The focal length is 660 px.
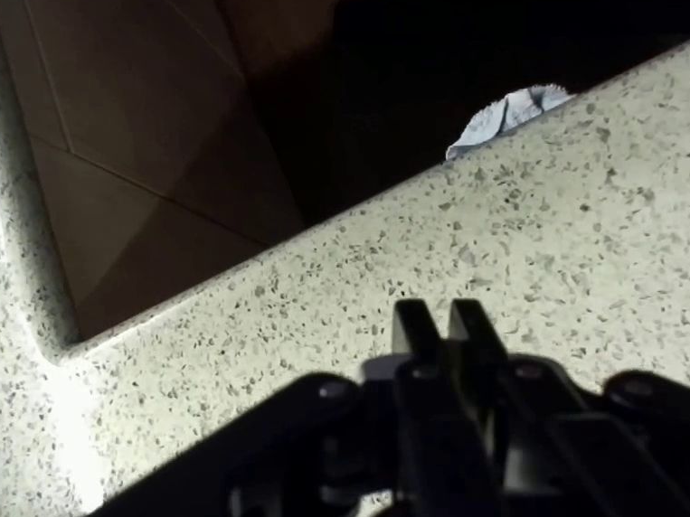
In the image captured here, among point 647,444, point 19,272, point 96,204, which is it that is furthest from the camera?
point 96,204

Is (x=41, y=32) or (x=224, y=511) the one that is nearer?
(x=224, y=511)

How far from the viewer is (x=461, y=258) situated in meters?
0.313

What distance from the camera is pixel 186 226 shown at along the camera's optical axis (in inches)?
26.19

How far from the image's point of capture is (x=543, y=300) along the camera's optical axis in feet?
0.980

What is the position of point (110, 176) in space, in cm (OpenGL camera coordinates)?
(-20.1, 7.0, -56.5)

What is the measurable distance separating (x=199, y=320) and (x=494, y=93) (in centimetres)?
95.2

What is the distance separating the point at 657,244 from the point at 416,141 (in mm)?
943

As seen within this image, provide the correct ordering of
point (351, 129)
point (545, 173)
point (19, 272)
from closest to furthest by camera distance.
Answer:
point (545, 173)
point (19, 272)
point (351, 129)

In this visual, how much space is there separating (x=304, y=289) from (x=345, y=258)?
27mm

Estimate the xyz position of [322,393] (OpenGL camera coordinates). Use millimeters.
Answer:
(-4, -24, -117)

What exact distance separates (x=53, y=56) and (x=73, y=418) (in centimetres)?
35.7

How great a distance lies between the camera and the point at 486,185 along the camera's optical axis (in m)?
0.316

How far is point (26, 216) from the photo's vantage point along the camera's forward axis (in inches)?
16.13

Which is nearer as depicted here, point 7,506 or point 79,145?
point 7,506

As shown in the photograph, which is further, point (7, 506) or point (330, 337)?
point (7, 506)

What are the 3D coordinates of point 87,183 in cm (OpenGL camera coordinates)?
(-20.2, 5.8, -51.7)

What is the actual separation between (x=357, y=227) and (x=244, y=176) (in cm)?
66.0

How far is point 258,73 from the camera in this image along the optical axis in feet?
4.383

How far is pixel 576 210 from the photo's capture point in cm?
30.2

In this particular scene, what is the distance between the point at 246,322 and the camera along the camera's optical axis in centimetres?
33.9

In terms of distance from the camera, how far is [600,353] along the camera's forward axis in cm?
28.8

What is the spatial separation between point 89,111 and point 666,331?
50.2 centimetres
